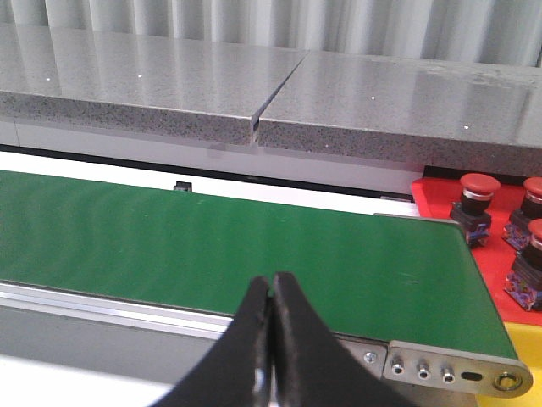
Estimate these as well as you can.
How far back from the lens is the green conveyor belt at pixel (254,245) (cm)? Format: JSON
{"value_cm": 32.6}
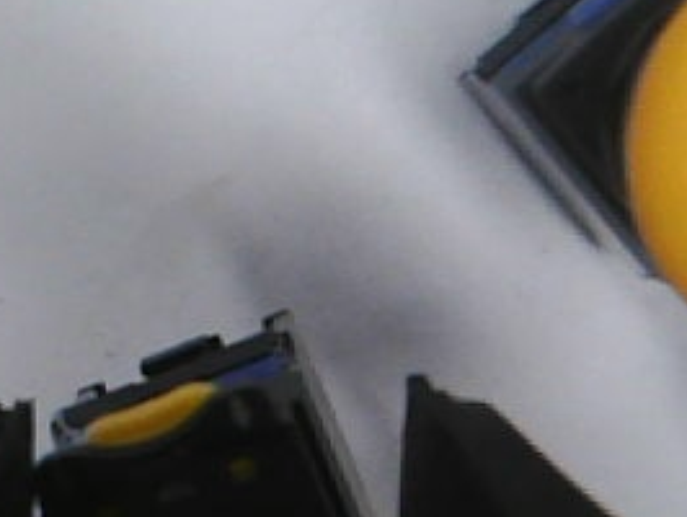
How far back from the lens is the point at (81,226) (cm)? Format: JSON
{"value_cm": 17.7}
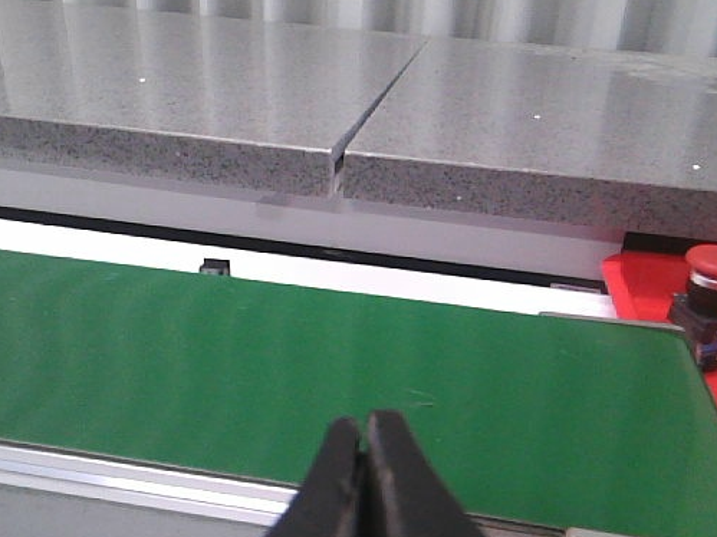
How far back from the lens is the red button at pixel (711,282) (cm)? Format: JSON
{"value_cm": 42.7}
